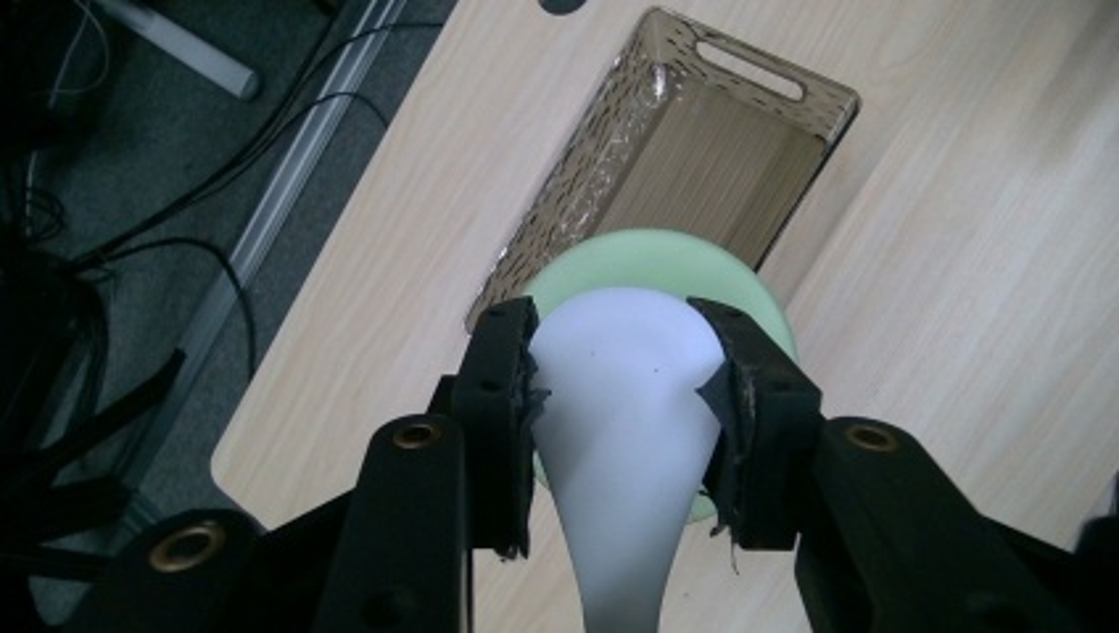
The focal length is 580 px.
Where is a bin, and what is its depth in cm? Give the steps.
Location: (737, 120)
Edge pixels: (562, 153), (756, 266)
Apparent size = sqrt((756 - 562)**2 + (266 - 153)**2) = 225 px
Real size ~ 16.8 cm
Distance from the camera = focal length * real size / apparent size = 580 * 16.8 / 225 = 43.3 cm
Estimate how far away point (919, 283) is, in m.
0.405
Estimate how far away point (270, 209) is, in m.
1.274
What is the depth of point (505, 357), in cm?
8.7
